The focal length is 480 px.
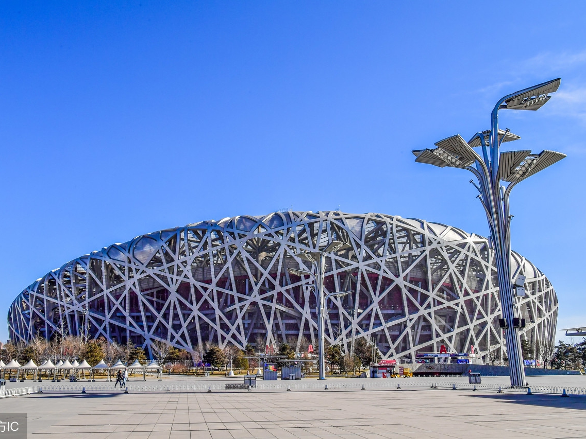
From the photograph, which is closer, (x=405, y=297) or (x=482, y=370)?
(x=482, y=370)

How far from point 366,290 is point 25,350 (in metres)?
44.5

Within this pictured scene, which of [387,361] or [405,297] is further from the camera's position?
[405,297]

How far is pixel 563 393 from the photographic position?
2193 centimetres

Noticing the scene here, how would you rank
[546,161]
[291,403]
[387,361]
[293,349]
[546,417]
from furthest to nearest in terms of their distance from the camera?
[293,349] > [387,361] > [546,161] > [291,403] > [546,417]

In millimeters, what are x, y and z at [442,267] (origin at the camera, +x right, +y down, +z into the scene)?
(22505, 7323, 72045)

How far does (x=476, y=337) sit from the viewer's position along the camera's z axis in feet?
229

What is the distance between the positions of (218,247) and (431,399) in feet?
161

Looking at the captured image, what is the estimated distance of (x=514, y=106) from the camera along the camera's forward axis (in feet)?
94.3

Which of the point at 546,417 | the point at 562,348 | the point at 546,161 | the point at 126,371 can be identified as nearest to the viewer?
the point at 546,417

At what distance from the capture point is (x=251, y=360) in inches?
2470

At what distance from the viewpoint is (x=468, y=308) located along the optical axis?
2780 inches

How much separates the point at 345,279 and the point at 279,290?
9953 millimetres

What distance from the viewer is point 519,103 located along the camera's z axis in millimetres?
28568

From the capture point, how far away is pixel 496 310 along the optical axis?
7120 cm

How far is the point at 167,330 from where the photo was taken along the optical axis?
68532 millimetres

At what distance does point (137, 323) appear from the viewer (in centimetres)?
6932

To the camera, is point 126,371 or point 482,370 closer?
point 126,371

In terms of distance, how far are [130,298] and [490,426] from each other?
66035 mm

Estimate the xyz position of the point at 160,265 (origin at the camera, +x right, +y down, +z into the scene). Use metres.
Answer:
(-19.71, 6.90, 70.72)

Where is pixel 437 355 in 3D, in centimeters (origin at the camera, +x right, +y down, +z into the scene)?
(1740, 1637, 5748)

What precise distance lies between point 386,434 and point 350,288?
2264 inches

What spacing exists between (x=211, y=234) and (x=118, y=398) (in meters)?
46.8
